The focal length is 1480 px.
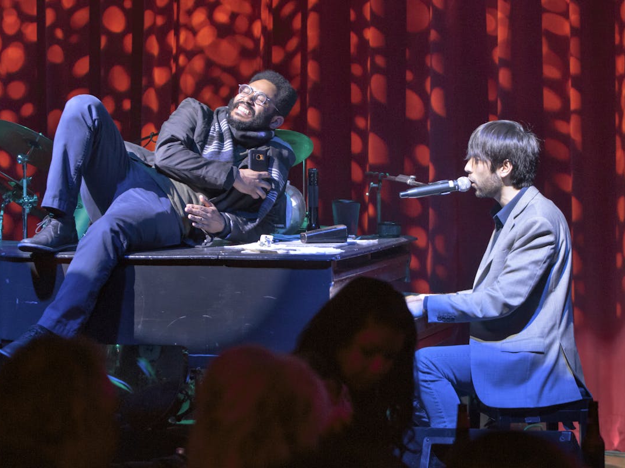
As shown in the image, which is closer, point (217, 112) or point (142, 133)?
point (217, 112)

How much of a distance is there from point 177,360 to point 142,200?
856 mm

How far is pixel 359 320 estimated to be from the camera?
110 inches

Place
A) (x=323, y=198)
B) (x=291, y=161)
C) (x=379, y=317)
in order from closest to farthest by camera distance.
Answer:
(x=379, y=317) → (x=291, y=161) → (x=323, y=198)

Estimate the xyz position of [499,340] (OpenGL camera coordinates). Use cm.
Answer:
(53, -30, -416)

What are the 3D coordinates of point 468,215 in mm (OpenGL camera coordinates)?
(712, 84, -6760)

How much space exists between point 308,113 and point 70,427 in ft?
18.2

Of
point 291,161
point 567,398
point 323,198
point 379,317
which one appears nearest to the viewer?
point 379,317

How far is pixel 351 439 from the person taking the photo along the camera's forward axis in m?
2.60

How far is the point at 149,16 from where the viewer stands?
7.60 meters

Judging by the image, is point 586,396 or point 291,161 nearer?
point 586,396

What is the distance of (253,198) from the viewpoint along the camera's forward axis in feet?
18.0

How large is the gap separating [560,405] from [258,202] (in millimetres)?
1859

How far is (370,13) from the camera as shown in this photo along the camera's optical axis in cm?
701

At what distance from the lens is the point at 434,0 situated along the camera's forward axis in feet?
21.9

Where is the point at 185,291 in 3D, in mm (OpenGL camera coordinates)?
(-371, -169, -4339)

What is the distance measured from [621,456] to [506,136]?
7.71 feet

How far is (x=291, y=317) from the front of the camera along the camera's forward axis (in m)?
4.17

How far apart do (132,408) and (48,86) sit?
3.39 meters

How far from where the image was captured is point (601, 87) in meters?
6.30

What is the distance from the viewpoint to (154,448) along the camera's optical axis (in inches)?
167

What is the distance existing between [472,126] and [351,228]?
1057 mm
